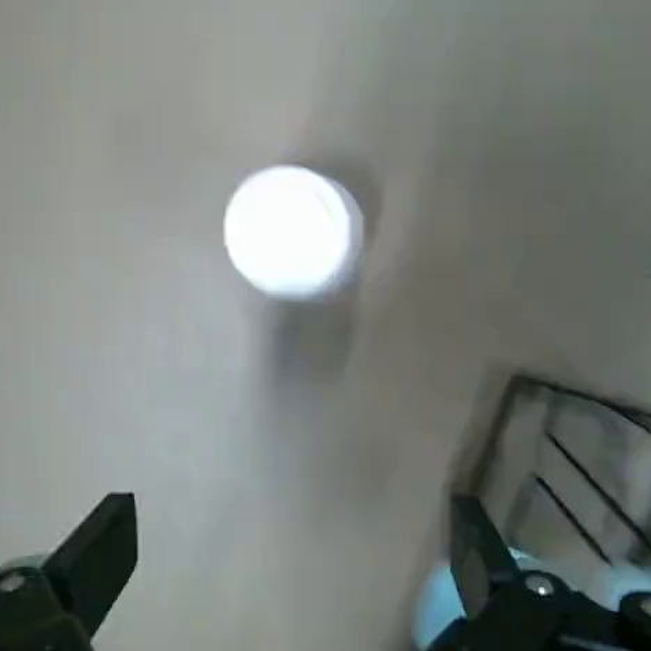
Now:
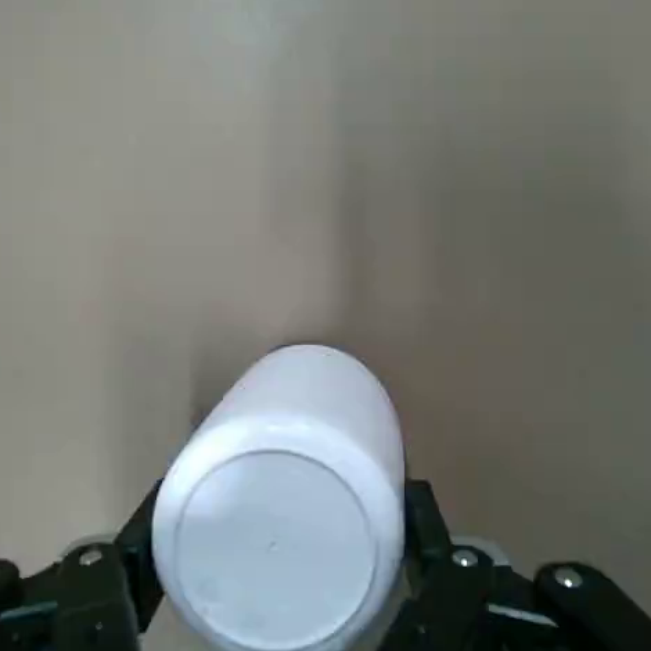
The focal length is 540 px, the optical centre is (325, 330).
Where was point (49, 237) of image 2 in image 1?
[157, 11]
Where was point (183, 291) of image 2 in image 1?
[245, 74]
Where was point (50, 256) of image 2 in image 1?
[156, 26]
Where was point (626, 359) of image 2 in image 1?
[526, 192]
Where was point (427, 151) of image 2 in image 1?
[435, 13]
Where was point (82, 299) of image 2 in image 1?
[173, 63]
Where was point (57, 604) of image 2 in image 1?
on the gripper
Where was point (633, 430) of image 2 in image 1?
[517, 239]
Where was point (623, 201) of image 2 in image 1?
[557, 83]
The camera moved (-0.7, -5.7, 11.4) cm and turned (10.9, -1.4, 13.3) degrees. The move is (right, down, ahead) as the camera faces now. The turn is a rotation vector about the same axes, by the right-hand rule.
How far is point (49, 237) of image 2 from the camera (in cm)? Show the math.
Same point in image 1: (157, 11)
Lens distortion: small
Corrected for the turn = (157, 11) rotated by (-10.9, 1.4, -13.3) degrees = (132, 178)
Shift in x = 132 − 49 = 83 px
Pixels from centre = 132 − 325 = -193 px
Depth = (focal length × move right − pixels from centre × move ahead) / shift = (540 × (-0.7) − (-193) × 11.4) / 83 = (-378 − (-2200.2)) / 83 = 1822.2 / 83 = 22.0 cm
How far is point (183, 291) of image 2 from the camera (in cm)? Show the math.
Same point in image 1: (245, 74)
Lens distortion: small
Corrected for the turn = (245, 74) rotated by (-10.9, 1.4, -13.3) degrees = (222, 212)
Shift in y = 212 − 291 = -79 px
Pixels from centre = 212 − 330 = -118 px
Depth = (focal length × move down − pixels from centre × move ahead) / shift = (540 × (-5.7) − (-118) × 11.4) / (-79) = (-3078 − (-1345.2)) / (-79) = -1732.8 / (-79) = 21.9 cm
